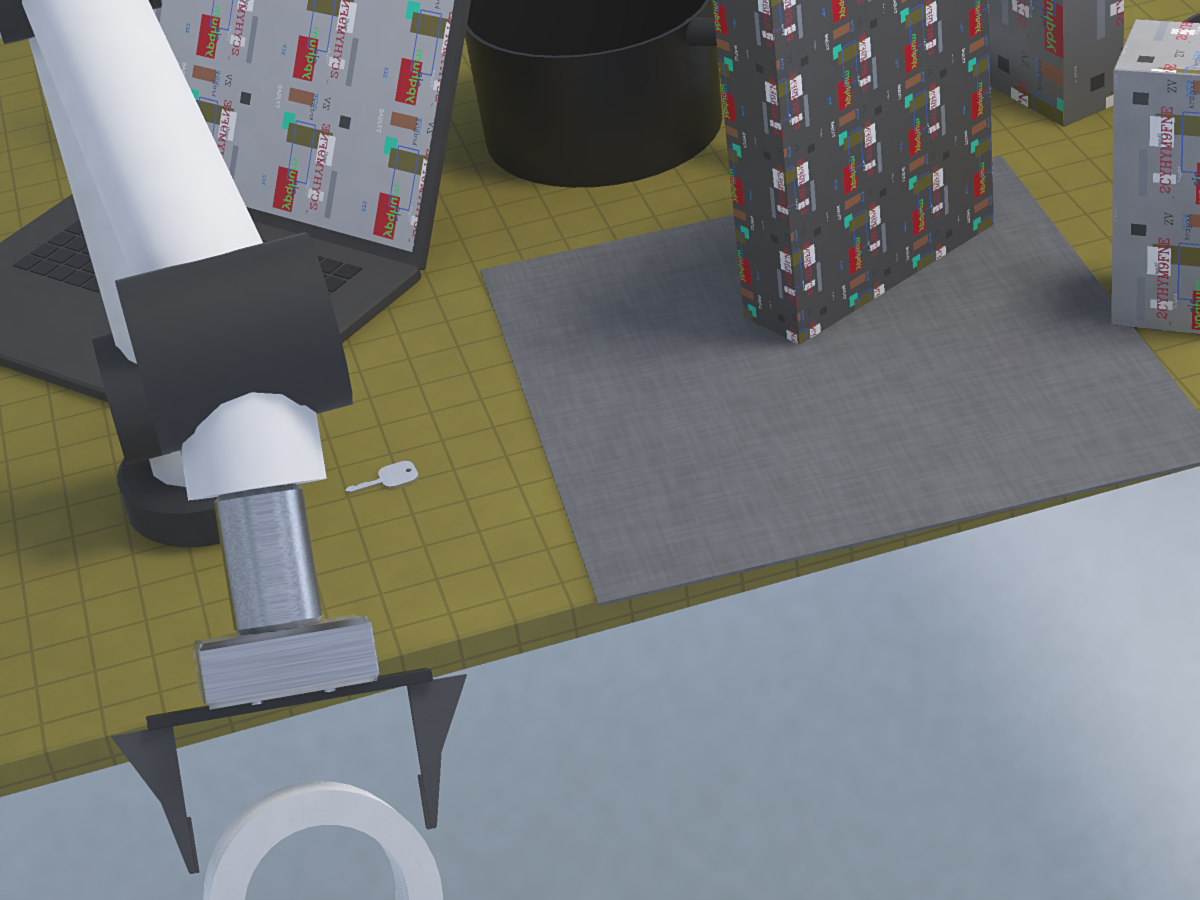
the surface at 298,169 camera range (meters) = 1.8
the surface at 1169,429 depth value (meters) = 1.5
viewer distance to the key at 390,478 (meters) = 1.6
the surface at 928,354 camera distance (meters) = 1.6
